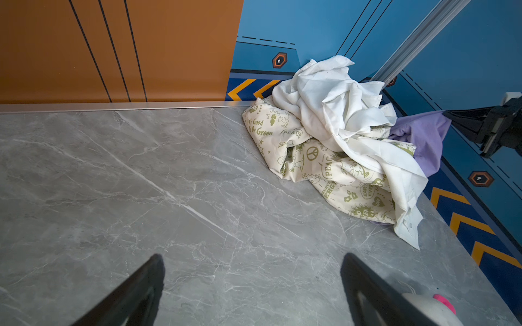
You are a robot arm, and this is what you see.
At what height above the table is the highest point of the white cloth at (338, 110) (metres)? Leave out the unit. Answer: 0.173
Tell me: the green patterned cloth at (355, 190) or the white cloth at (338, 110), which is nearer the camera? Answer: white cloth
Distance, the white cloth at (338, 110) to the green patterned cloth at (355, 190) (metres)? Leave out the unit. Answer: 0.184
